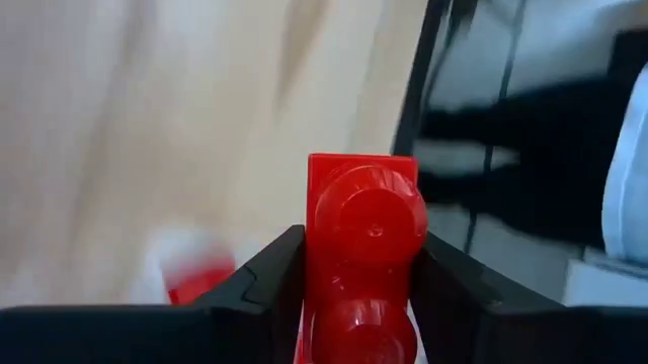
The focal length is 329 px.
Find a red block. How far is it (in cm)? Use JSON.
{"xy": [361, 248], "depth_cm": 8.0}
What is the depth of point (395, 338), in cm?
7.9
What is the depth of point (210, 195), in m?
0.225
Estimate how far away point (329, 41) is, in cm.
26.2
